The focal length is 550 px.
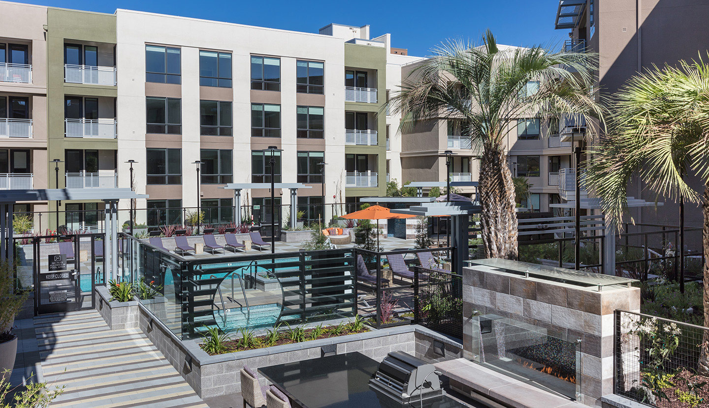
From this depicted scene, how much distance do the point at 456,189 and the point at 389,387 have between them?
35002 millimetres

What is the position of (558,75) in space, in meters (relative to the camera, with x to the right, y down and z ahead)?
(4.00, -2.52, 10.80)

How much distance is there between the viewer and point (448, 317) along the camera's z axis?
378 inches

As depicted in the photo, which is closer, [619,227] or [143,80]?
[619,227]

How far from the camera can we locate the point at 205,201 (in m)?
32.6

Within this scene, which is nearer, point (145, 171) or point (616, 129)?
point (616, 129)

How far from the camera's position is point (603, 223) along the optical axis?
472 inches

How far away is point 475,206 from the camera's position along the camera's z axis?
1124 centimetres

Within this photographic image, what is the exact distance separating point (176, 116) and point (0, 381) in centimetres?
2774

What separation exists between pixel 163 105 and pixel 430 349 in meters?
26.2

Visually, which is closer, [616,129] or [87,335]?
[616,129]

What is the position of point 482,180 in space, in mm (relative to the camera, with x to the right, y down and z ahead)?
(2638, -491, 11320)

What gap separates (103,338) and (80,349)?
0.79 m

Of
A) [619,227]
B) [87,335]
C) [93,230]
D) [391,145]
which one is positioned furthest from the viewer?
[391,145]

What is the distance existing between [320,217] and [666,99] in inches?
1066

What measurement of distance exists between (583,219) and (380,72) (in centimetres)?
2645

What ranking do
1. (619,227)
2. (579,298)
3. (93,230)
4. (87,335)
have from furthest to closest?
1. (93,230)
2. (87,335)
3. (619,227)
4. (579,298)

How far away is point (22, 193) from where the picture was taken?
1171 cm

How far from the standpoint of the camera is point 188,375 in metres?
8.52

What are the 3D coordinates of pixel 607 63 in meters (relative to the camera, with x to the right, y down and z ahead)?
(10.25, -5.72, 22.33)

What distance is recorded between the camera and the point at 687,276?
46.5ft

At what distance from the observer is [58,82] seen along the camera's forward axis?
2878cm

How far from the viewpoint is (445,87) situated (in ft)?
38.9
